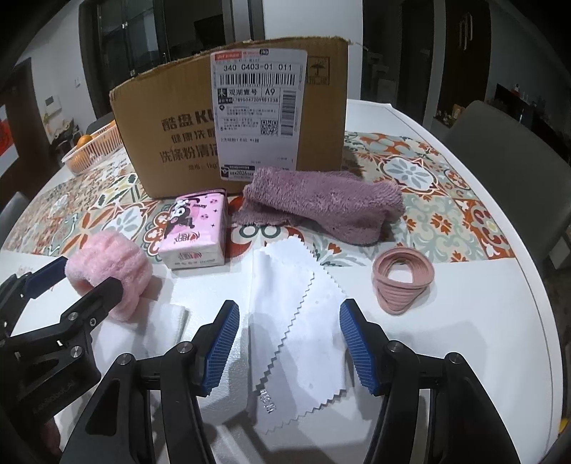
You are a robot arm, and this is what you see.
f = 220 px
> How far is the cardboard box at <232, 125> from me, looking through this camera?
0.161 m
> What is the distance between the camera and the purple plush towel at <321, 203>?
0.152 m
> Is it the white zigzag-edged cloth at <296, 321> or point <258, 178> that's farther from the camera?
point <258, 178>
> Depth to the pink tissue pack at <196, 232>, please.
0.154 m
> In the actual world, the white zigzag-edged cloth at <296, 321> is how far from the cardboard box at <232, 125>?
0.160 m
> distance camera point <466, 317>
0.122 m
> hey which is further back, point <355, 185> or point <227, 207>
point <227, 207>
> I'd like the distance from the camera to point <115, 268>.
0.112 m
